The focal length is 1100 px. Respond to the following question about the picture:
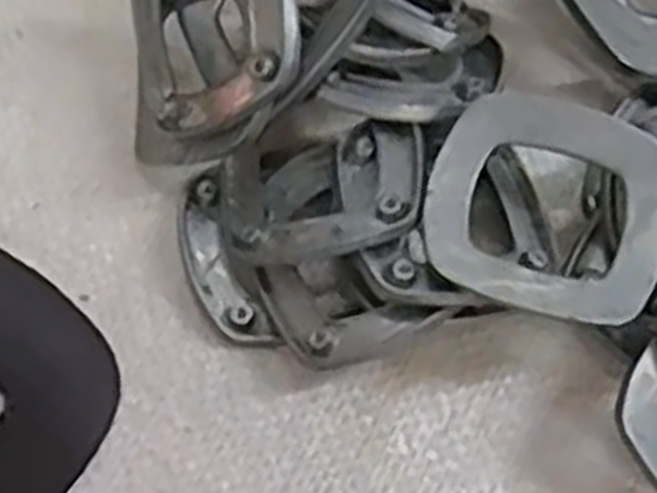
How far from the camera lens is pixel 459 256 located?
277mm

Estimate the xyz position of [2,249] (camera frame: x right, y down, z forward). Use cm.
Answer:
(-9.1, 0.1, 30.7)

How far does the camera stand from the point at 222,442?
291 millimetres

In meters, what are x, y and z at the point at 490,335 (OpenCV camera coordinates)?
(0.045, 0.025, 0.304)

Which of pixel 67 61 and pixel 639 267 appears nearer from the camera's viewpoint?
pixel 639 267

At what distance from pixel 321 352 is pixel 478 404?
0.05m

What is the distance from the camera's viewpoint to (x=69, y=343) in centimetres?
29.7

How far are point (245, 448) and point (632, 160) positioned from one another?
4.98 inches

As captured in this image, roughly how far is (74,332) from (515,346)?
121 mm

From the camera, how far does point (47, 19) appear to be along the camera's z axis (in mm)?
337

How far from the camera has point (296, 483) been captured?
28.8 centimetres

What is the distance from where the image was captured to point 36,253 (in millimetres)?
307

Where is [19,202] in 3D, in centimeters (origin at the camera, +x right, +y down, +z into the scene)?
(-8.8, -1.3, 31.3)

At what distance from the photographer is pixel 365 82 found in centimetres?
30.1

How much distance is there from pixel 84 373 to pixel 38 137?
0.247ft

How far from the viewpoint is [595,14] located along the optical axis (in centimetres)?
31.6

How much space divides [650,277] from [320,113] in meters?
0.11

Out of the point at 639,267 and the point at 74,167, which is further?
the point at 74,167

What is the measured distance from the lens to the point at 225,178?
309mm

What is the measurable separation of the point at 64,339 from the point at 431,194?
4.20 inches
